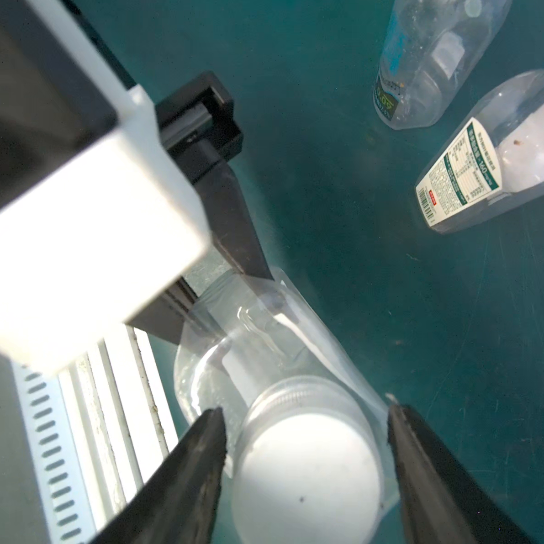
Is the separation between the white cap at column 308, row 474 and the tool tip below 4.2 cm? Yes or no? Yes
